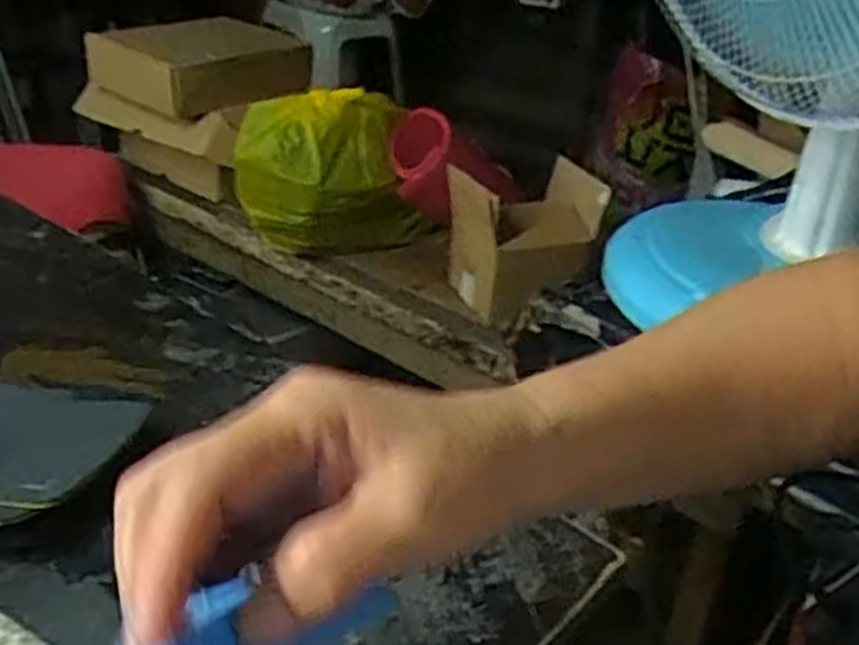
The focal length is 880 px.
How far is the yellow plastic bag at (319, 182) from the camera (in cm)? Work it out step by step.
Opposite edges: (247, 218), (428, 220)
True size ~ 24.1 cm
Size in the image = sqrt((428 - 247)**2 + (220 - 218)**2) = 181 px
Distance = focal length * true size / size in the image = 880 * 24.1 / 181 = 117.2 cm
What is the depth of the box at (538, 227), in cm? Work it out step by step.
Opposite edges: (449, 282), (609, 188)
True size ~ 22.8 cm
Size in the image = sqrt((609 - 449)**2 + (282 - 188)**2) = 186 px
Distance = focal length * true size / size in the image = 880 * 22.8 / 186 = 107.9 cm
